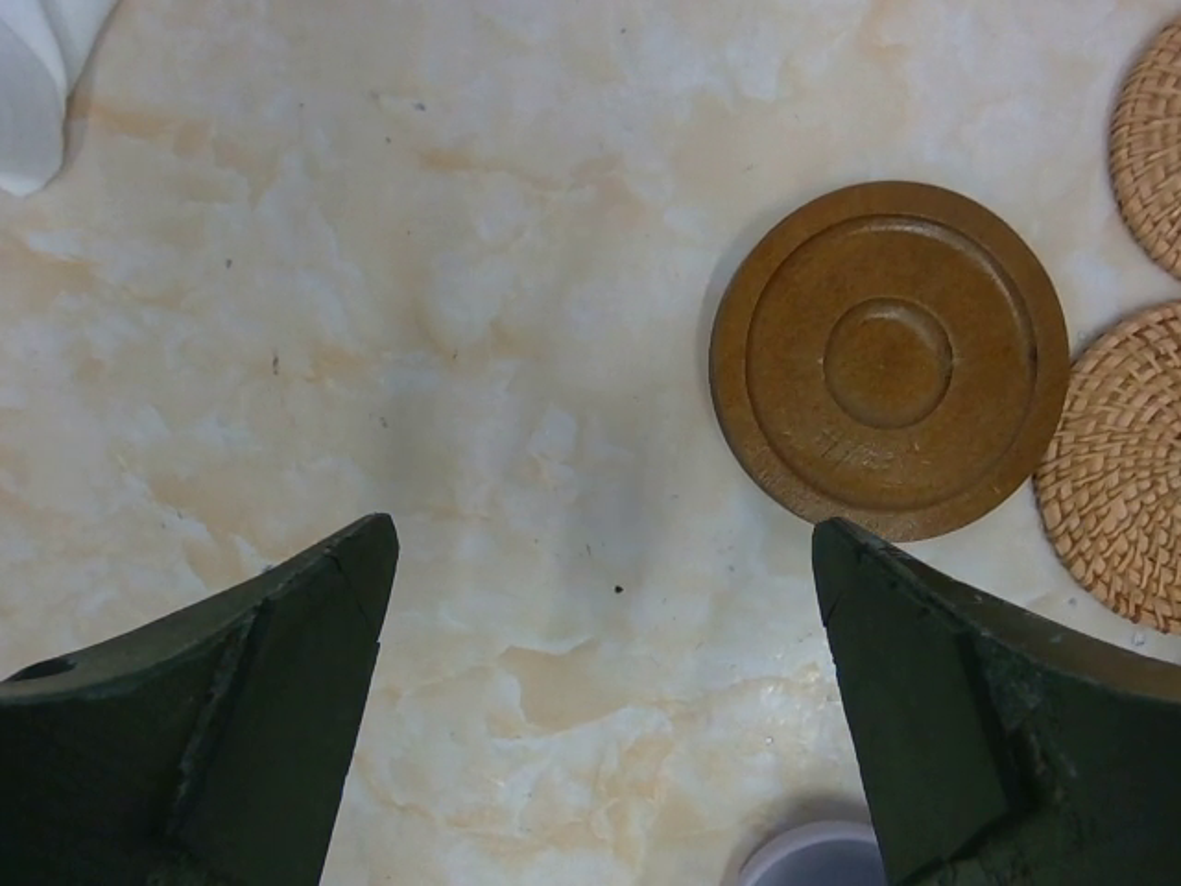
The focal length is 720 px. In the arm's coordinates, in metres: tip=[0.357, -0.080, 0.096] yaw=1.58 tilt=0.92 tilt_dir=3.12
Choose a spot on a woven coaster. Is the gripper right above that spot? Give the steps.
Woven coaster: pixel (1109, 475)
Going straight down, the gripper lands at: (598, 516)
Error right in the image: about 0.162 m
Error up in the image: about 0.013 m
Image right, in the arm's axes = (cos(yaw), sin(yaw)) = (cos(1.58), sin(1.58)) = (-0.009, 1.000)
Image up, in the arm's axes = (-sin(yaw), cos(yaw)) = (-1.000, -0.009)
Move = error right * image right + error up * image up = 0.162 * (-0.009, 1.000) + 0.013 * (-1.000, -0.009) = (-0.014, 0.162) m
New position = tip + move = (0.357, -0.080) + (-0.014, 0.162) = (0.343, 0.082) m
Distance to move = sqrt((-0.014)^2 + 0.162^2) = 0.163 m
Lined up (within 0.02 m)? 0.163 >= 0.02, so no
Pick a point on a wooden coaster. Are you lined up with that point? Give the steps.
Wooden coaster: pixel (892, 359)
Going straight down, the gripper lands at: (598, 516)
Error right in the image: about 0.091 m
Error up in the image: about 0.049 m
Image right, in the arm's axes = (cos(yaw), sin(yaw)) = (cos(1.58), sin(1.58)) = (-0.009, 1.000)
Image up, in the arm's axes = (-sin(yaw), cos(yaw)) = (-1.000, -0.009)
Move = error right * image right + error up * image up = 0.091 * (-0.009, 1.000) + 0.049 * (-1.000, -0.009) = (-0.050, 0.091) m
New position = tip + move = (0.357, -0.080) + (-0.050, 0.091) = (0.307, 0.011) m
Distance to move = sqrt((-0.050)^2 + 0.091^2) = 0.104 m
Lined up (within 0.02 m)? 0.104 >= 0.02, so no
